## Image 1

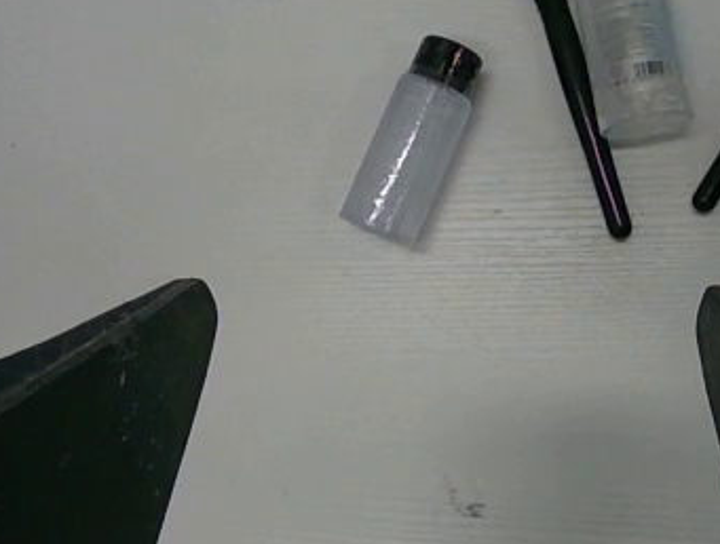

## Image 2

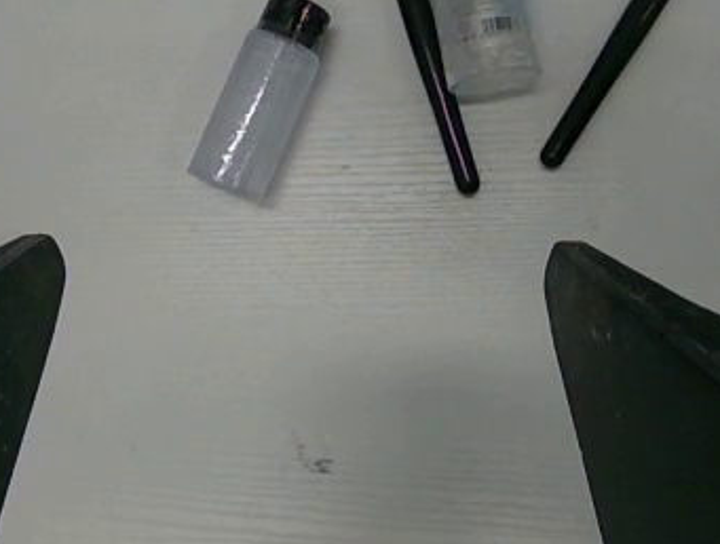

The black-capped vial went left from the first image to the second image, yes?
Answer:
yes
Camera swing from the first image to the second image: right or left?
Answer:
right
